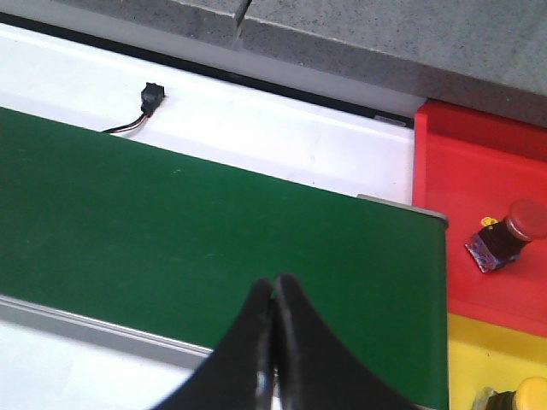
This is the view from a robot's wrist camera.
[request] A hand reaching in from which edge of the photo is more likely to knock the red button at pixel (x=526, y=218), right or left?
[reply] Right.
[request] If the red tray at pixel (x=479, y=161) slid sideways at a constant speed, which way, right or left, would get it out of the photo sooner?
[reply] Right.
